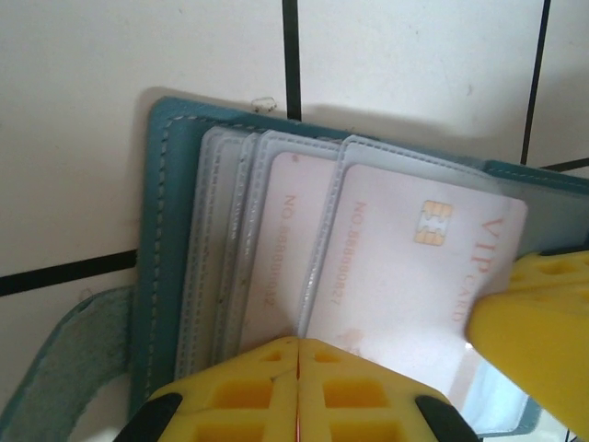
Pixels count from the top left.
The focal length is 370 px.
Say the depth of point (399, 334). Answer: ~10.4 cm
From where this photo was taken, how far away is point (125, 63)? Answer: ~6.9 cm
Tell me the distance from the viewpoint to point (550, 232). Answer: ~12.5 cm
